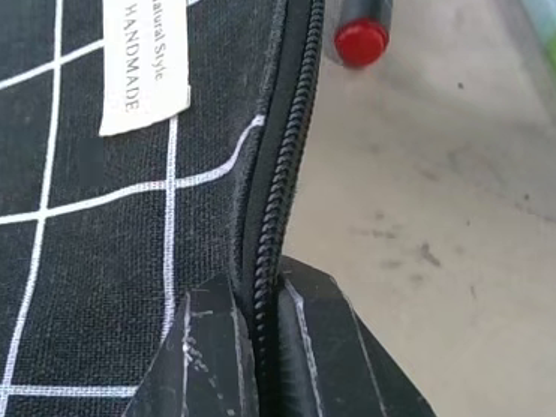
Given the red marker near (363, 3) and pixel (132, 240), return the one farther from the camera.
The farther one is the red marker near (363, 3).
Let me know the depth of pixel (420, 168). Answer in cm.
Maybe 19.0 cm.
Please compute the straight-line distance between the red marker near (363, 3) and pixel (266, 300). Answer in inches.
Approximately 6.3 in.
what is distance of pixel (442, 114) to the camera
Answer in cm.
It's 20.6 cm away.
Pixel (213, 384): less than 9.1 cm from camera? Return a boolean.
True
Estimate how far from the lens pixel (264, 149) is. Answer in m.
Depth: 0.097 m.
